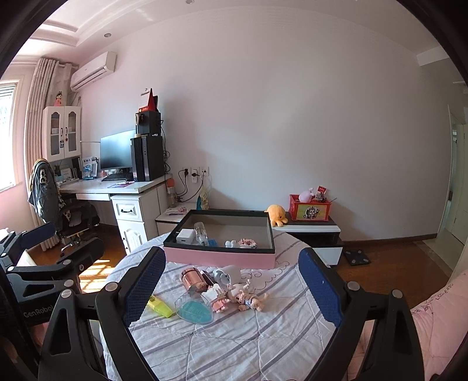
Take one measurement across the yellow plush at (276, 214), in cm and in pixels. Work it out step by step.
Physical span ~ 18.4 cm
Edge pixels: (272, 204), (282, 226)
Apparent span = sqrt((282 - 272)**2 + (226 - 204)**2) = 24 px
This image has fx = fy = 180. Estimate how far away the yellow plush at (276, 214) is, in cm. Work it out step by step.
Distance = focal length * physical span / apparent span = 180 * 18.4 / 24 = 138.0 cm
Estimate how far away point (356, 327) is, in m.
0.04
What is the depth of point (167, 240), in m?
0.45
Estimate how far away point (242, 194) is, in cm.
160.7
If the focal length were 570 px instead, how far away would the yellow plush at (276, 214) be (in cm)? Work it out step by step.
Distance = focal length * physical span / apparent span = 570 * 18.4 / 24 = 437.0 cm
